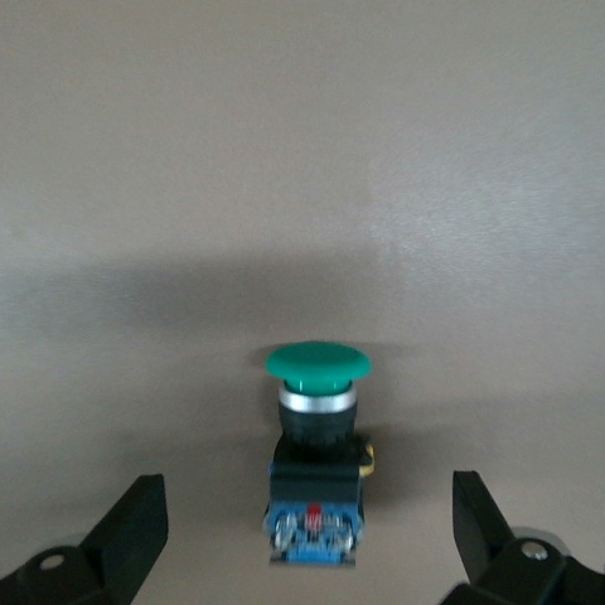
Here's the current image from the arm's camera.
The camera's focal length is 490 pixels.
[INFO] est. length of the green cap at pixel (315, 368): 4 centimetres
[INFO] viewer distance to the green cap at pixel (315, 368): 18 centimetres
